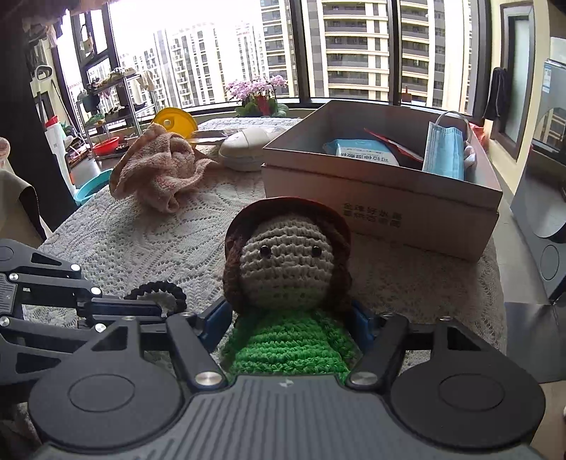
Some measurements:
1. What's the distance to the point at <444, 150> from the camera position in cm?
24.8 centimetres
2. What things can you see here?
Doll, open box, brown cloth, flowers, white shoe, windows, gripper
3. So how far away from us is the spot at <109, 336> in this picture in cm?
6.8 centimetres
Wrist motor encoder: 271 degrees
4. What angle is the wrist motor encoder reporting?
271 degrees
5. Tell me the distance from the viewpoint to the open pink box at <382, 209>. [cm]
19.7 centimetres
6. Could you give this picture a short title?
Crochet Doll in the Gripper's Reach
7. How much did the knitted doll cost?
Can't tell from the photo.
